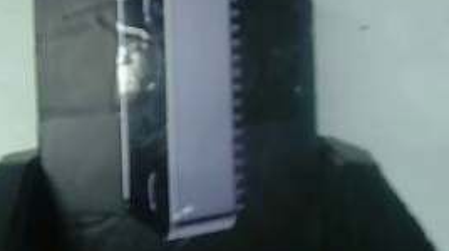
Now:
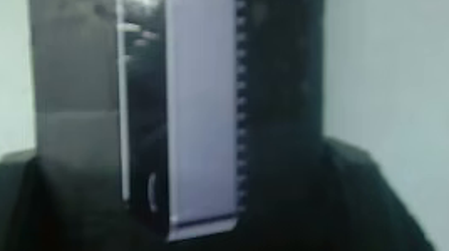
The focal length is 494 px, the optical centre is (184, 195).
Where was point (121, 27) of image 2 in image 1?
moved
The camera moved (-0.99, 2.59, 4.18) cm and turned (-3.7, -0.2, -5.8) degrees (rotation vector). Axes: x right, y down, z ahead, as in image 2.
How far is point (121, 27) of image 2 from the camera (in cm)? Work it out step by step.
Same point in image 1: it moved, so can't triangulate
Depth: about 9.5 cm
